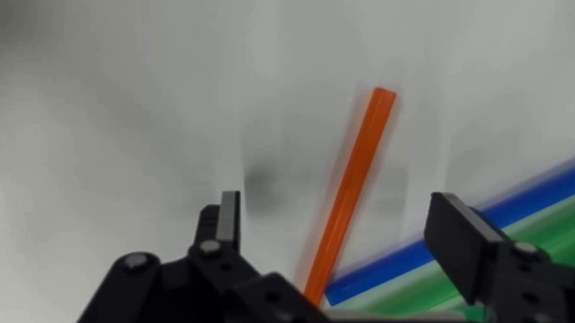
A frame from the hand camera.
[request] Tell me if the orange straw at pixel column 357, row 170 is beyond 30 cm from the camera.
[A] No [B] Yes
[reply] A
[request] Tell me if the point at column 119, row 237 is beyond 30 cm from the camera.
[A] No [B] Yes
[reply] A
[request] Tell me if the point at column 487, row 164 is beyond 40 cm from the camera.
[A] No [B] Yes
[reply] A
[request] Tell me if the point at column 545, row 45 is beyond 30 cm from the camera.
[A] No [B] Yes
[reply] A
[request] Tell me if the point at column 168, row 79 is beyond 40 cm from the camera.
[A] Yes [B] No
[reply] B
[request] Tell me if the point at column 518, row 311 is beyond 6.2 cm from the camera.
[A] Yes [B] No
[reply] A
